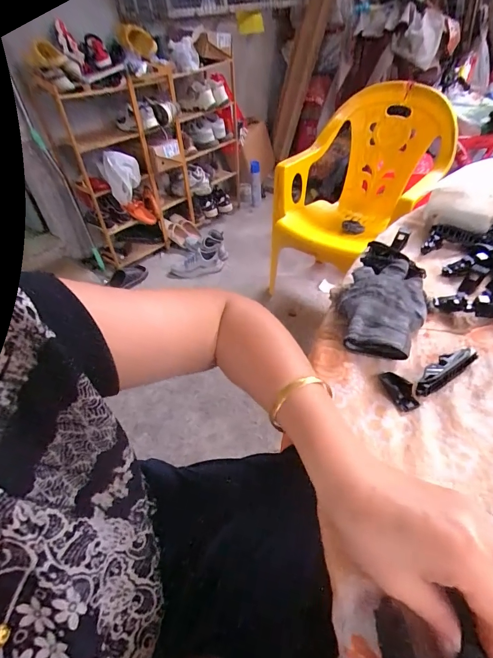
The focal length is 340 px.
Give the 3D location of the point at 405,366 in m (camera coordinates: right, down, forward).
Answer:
(0.162, 0.038, 0.348)

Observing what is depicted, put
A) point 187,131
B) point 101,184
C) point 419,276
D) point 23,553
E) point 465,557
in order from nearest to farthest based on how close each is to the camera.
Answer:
point 465,557, point 23,553, point 419,276, point 101,184, point 187,131

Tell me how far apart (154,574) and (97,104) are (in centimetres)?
175.3

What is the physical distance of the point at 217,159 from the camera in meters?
1.960

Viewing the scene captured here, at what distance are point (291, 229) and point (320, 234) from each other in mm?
123

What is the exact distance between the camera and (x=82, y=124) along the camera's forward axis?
5.154 ft

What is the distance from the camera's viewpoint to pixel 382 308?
1.226ft

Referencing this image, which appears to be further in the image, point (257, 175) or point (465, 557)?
point (257, 175)

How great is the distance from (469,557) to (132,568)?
0.811 ft

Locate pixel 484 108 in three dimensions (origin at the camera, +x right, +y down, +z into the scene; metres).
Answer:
(1.450, -1.343, 2.079)

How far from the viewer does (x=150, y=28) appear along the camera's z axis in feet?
4.333

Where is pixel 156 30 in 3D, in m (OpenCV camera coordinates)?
(-0.340, -1.133, 1.298)

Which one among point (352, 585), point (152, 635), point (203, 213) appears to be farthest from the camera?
point (203, 213)

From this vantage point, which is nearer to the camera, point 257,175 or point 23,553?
point 23,553

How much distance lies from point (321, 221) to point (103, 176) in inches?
36.70

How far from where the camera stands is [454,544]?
0.175 m

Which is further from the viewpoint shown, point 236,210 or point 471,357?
point 236,210

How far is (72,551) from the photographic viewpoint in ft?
0.782

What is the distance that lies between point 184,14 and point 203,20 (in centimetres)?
10.5

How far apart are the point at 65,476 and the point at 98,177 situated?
150.7cm

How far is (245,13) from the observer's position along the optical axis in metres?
1.467

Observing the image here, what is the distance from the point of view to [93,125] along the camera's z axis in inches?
61.52

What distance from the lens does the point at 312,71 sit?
213.7 centimetres
